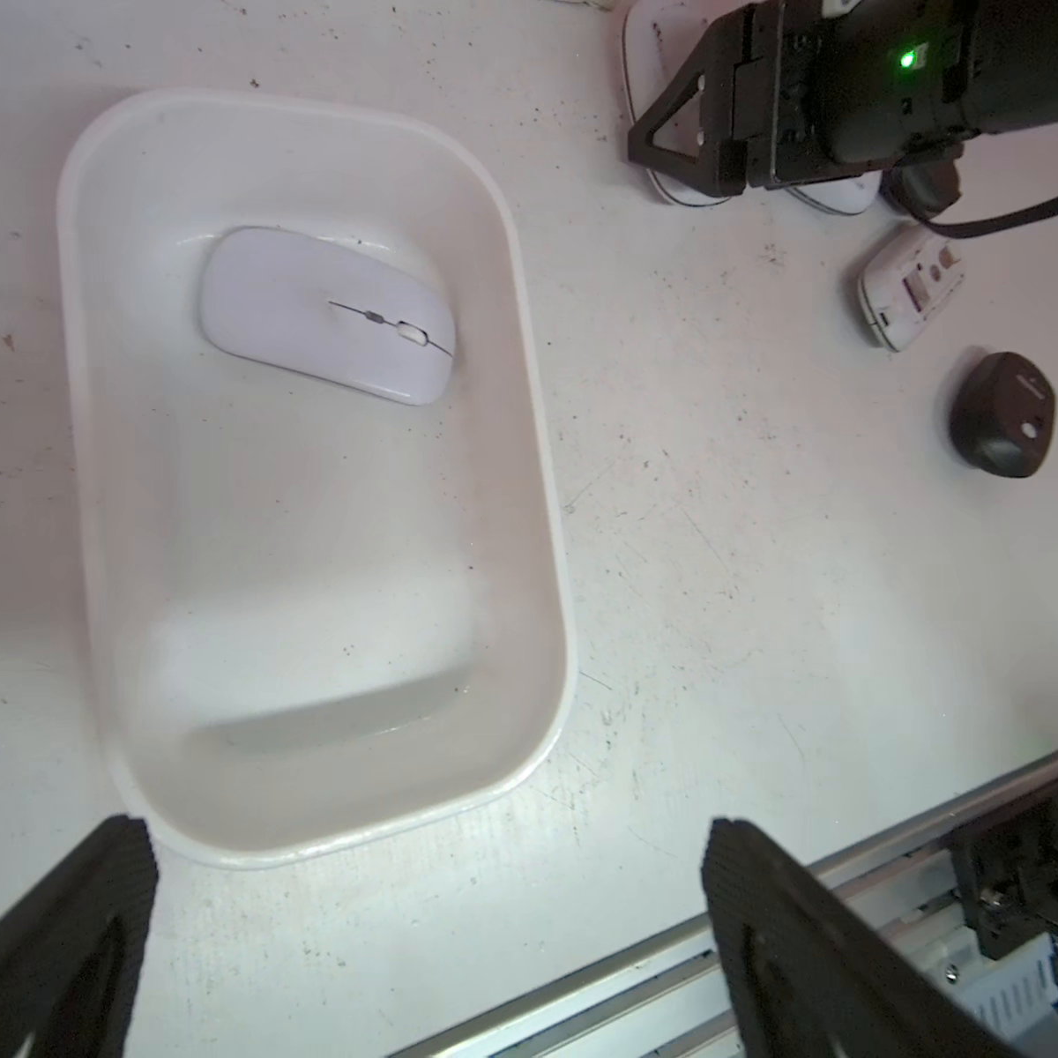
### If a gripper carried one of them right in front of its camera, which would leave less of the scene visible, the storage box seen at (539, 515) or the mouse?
the storage box

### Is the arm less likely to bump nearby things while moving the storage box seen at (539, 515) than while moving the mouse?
no

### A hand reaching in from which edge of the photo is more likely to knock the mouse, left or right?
left

